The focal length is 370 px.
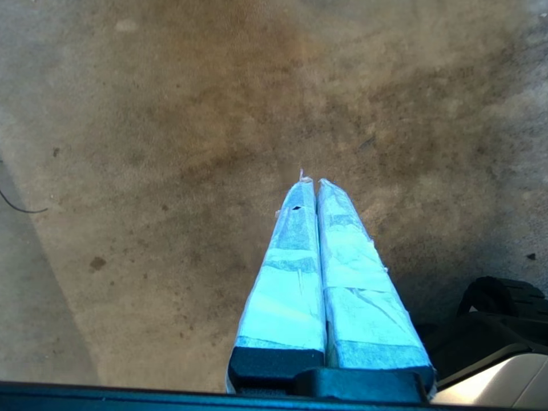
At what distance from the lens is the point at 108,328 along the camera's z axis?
1.927 ft

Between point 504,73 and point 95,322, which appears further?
point 95,322

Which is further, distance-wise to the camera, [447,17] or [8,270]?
[8,270]

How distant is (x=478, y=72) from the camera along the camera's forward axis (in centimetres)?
51.4

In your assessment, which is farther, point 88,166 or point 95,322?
point 95,322

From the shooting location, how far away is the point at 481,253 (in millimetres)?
560

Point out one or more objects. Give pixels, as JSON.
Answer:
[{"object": "thin dark wire", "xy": [5, 199]}]

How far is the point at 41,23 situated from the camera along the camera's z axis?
0.509 metres

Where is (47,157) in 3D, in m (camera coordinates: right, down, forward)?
(-0.329, -0.070, 0.541)

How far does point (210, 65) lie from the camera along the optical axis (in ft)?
1.690

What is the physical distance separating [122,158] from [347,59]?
1.149ft

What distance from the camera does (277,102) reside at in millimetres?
523

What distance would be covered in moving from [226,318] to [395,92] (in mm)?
422

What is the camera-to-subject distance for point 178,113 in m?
0.527

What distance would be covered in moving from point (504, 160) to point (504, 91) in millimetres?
98

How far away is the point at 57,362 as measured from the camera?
1.966ft

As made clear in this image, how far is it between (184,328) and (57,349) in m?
0.210

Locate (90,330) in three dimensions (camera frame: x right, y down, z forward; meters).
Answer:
(-0.292, 0.199, 0.588)
